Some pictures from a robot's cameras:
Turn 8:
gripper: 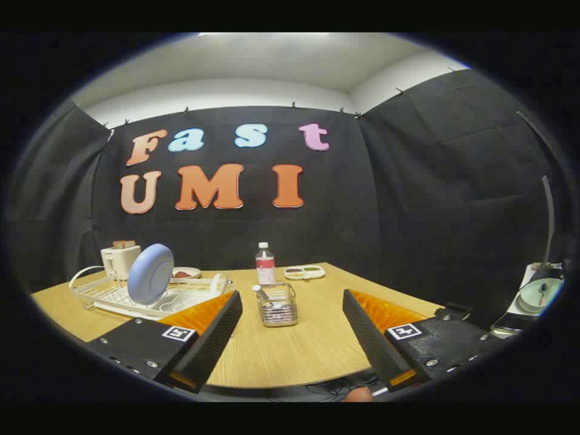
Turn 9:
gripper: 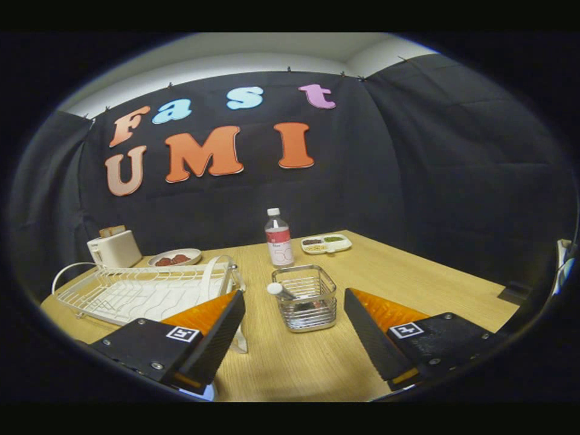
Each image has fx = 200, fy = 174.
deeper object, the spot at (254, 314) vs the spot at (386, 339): the spot at (254, 314)
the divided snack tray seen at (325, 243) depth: 604 mm
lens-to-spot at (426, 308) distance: 220 mm
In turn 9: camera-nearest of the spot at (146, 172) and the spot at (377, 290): the spot at (377, 290)
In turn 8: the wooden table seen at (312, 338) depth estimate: 280 mm
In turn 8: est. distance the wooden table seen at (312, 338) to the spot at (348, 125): 1277 mm
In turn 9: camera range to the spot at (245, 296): 350 mm
